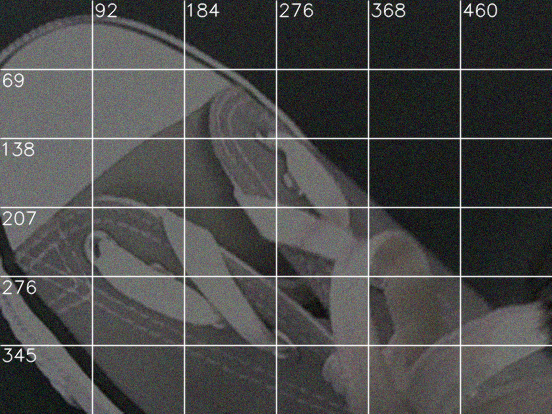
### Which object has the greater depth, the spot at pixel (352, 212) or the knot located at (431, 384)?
the spot at pixel (352, 212)

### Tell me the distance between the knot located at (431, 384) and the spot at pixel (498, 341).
Roughly 19 mm in a straight line.

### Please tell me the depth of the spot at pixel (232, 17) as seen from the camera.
Roughly 270 mm from the viewpoint.

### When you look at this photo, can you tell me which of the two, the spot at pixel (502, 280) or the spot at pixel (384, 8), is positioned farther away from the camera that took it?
Farther: the spot at pixel (384, 8)

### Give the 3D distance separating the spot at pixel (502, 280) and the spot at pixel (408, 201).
~39 mm

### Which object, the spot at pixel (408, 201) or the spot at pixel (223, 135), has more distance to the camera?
Looks like the spot at pixel (408, 201).

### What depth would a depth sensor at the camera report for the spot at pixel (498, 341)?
Looks like 97 mm.

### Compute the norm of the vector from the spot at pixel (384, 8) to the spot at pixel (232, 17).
Roughly 56 mm.

